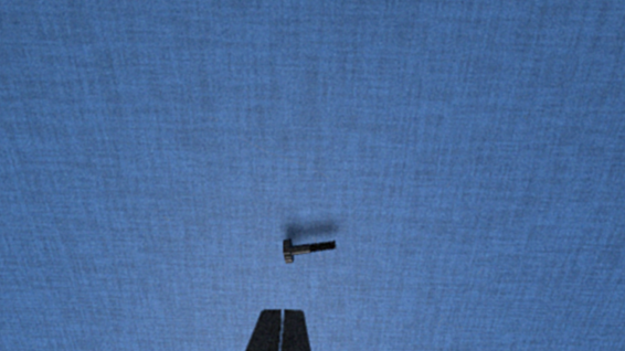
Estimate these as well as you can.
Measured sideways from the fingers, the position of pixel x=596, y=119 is 11 centimetres right.
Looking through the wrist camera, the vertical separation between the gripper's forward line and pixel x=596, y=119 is 3 centimetres up.
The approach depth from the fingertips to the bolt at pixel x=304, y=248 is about 6 centimetres.
